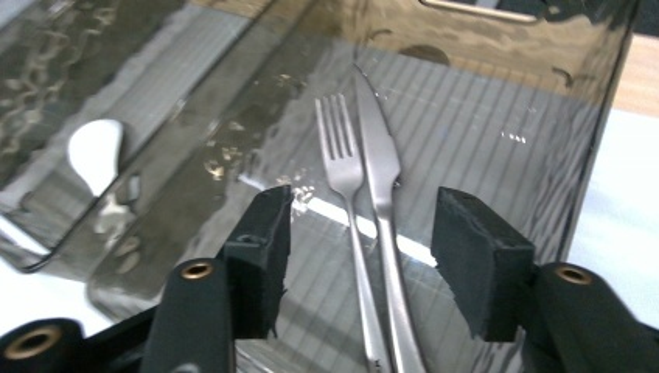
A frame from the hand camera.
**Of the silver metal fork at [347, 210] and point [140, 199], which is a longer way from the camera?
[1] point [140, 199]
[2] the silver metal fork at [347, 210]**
[2]

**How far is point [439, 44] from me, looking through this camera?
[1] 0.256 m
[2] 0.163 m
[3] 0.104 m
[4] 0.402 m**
[1]

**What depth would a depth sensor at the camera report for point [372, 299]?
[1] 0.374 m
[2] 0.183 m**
[2]

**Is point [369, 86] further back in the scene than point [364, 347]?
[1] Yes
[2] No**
[1]

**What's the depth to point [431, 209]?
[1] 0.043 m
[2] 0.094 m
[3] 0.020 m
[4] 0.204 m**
[4]

